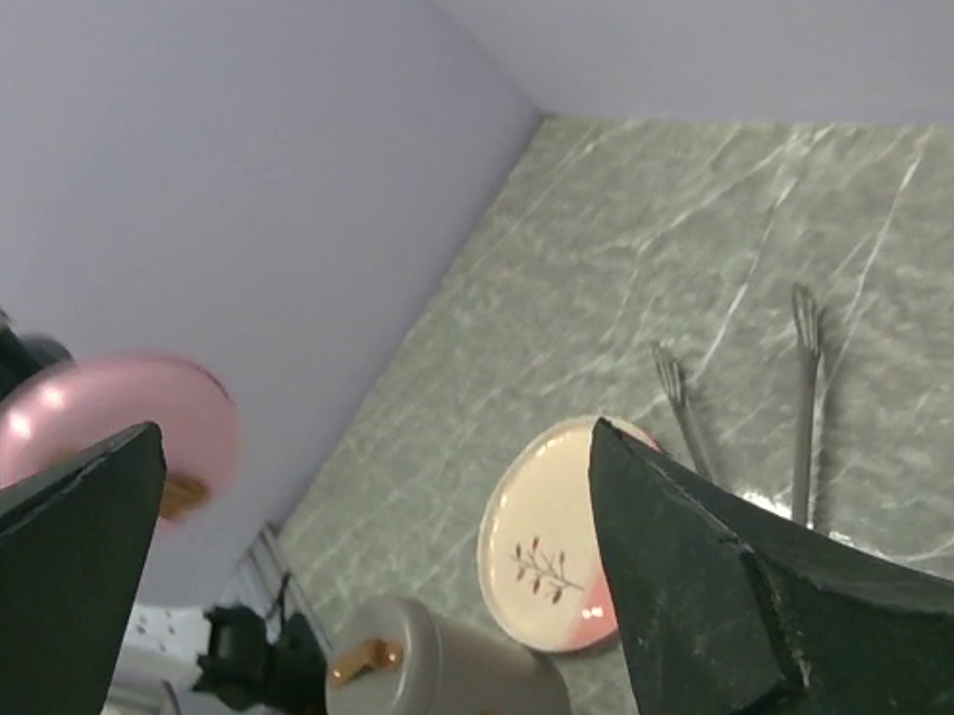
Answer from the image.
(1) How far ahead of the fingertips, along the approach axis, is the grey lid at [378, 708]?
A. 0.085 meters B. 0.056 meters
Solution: B
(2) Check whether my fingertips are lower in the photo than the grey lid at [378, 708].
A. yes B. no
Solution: B
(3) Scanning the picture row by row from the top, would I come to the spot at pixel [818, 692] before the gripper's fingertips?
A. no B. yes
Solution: A
